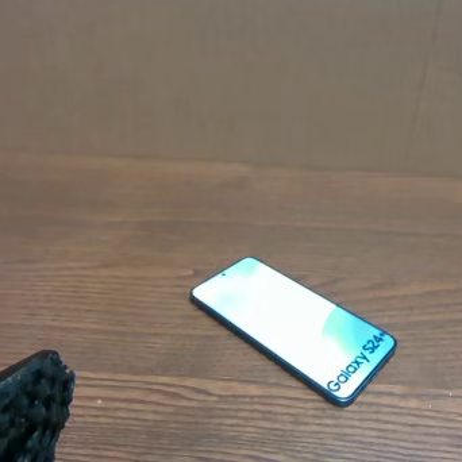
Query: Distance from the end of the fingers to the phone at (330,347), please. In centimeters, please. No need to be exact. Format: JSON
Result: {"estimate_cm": 24}
